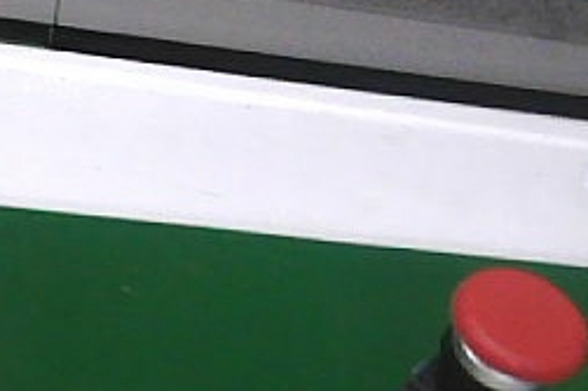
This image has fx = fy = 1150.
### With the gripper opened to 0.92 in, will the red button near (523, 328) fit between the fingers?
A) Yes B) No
B

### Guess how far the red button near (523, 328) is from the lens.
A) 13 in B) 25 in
A

